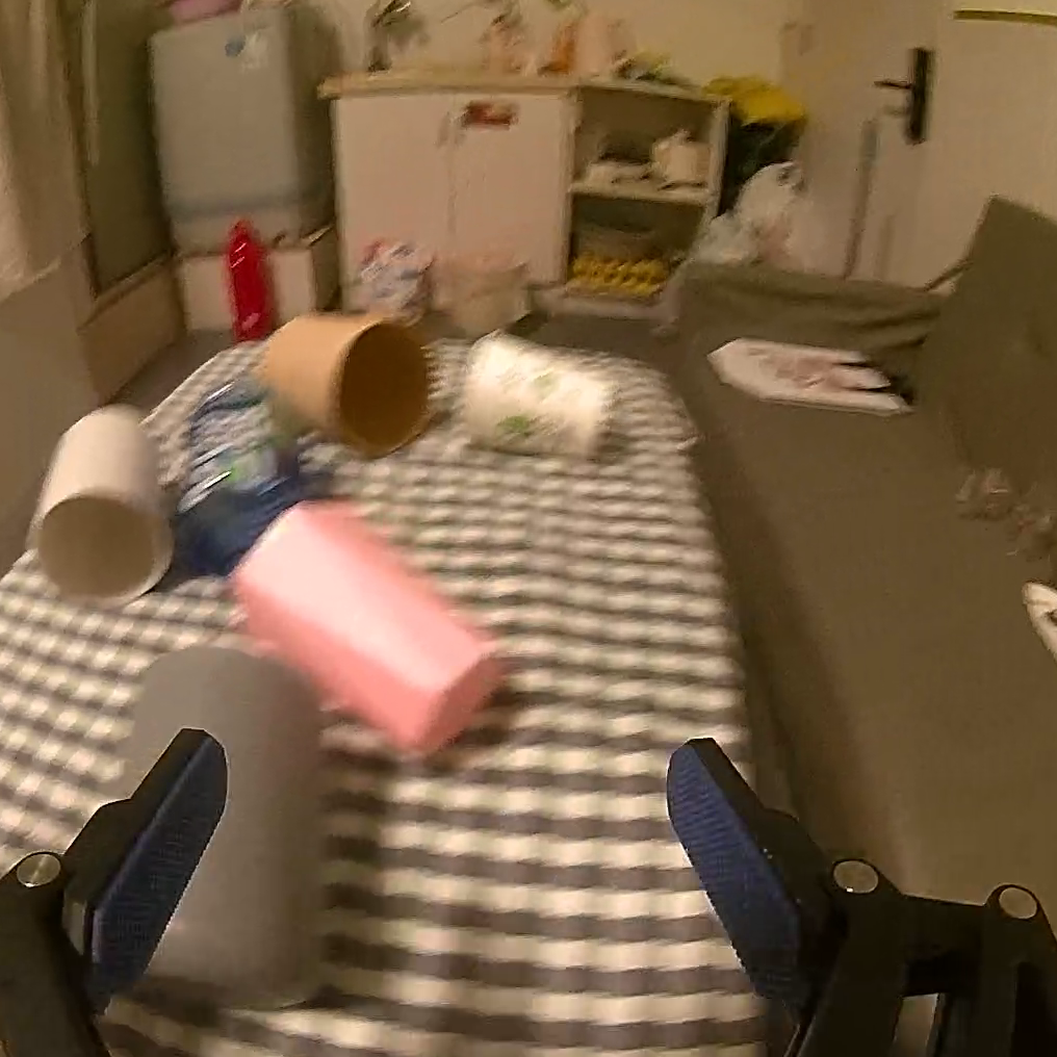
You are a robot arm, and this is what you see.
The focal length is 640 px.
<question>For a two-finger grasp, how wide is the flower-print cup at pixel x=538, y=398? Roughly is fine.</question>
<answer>4in</answer>
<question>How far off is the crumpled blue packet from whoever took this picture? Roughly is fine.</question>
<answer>11in</answer>
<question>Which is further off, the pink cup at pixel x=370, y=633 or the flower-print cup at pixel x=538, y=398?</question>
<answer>the flower-print cup</answer>
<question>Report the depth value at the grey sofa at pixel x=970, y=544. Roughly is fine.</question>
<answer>25in</answer>
